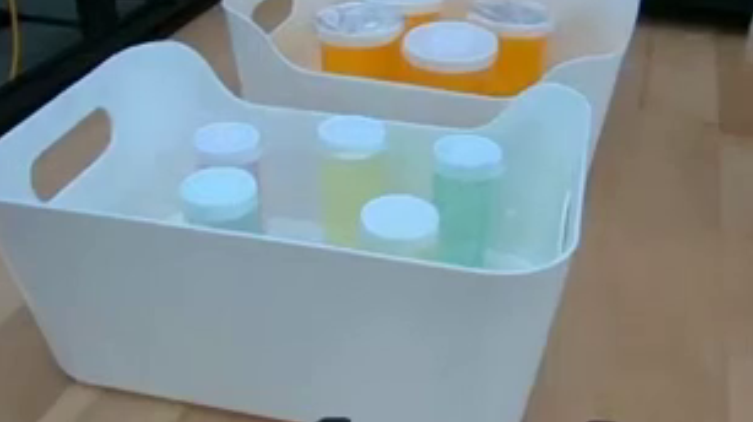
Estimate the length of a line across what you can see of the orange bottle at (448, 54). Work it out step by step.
Physical size ≈ 4.3 cm
Opposite edges: (403, 48), (493, 61)
Size in the image = √((493 − 403)² + (61 − 48)²) = 91 px
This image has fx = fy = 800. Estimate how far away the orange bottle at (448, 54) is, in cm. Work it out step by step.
Depth = focal length × physical size / size in the image = 800 × 4.3 / 91 = 37.8 cm
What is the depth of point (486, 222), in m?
0.315
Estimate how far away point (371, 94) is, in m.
0.361
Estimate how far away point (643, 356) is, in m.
0.311
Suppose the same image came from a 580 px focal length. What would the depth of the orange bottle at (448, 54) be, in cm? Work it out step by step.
Depth = focal length × physical size / size in the image = 580 × 4.3 / 91 = 27.4 cm
